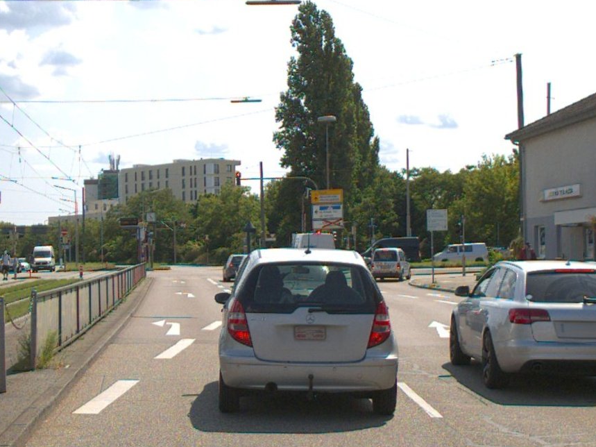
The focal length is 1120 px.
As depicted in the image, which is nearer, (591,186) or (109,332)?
(109,332)

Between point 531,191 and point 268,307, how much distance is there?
45607 millimetres

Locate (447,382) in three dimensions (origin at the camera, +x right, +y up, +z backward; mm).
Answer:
(1826, -1871, -13900)

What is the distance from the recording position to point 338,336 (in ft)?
34.0

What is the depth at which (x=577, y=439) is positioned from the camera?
31.8 feet

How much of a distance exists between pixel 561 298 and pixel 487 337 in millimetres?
1845

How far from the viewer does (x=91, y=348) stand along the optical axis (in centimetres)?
1709

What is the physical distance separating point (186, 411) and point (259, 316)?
128cm

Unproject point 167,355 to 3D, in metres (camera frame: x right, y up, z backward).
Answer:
(-1.98, -1.92, -16.91)

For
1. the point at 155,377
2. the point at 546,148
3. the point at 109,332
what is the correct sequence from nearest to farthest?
the point at 155,377 → the point at 109,332 → the point at 546,148

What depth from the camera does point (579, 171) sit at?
48374 mm

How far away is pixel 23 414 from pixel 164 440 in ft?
4.68

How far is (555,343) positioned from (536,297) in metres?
0.55

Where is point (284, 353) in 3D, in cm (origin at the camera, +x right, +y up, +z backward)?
(-13, -115, -1036)

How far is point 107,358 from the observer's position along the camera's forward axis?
1640cm

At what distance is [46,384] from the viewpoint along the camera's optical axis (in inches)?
478

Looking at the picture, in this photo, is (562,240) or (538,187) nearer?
(562,240)

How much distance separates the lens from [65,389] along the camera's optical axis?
1171 cm

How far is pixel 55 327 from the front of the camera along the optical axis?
50.8ft

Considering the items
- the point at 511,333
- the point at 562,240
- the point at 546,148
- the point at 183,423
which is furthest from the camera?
the point at 546,148

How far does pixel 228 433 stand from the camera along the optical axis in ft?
31.7

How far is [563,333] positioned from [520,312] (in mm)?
543

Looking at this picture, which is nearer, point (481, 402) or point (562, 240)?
point (481, 402)
